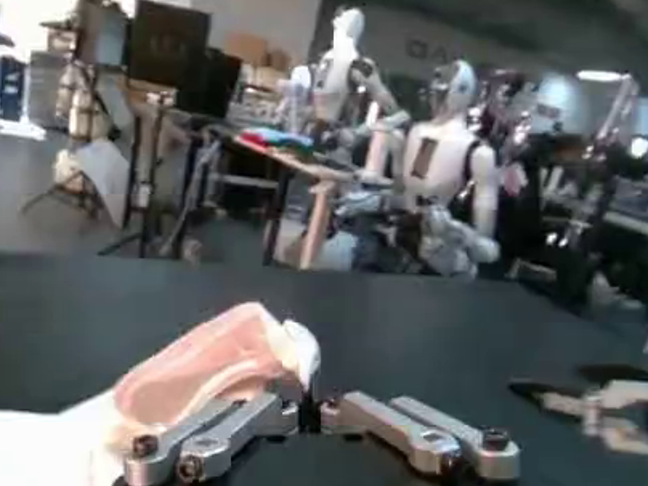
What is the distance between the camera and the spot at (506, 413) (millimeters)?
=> 530 mm
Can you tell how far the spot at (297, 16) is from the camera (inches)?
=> 296.6 in
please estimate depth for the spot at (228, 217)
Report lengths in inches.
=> 159.7 in
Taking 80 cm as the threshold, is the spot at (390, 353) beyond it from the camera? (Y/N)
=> N
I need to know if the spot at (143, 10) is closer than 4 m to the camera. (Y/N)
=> Y
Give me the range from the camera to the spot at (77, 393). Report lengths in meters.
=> 0.381 m
